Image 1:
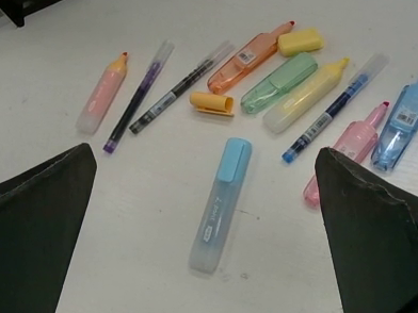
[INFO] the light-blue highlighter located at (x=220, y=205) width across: 2.5 cm
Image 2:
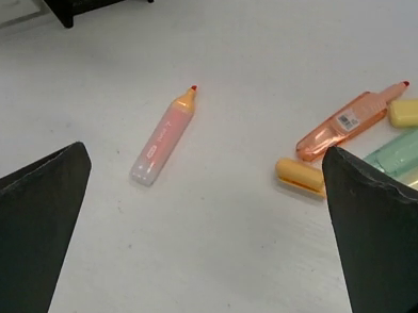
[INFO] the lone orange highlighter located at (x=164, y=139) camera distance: 37.9 cm
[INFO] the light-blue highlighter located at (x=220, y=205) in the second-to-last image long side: 12.1 cm
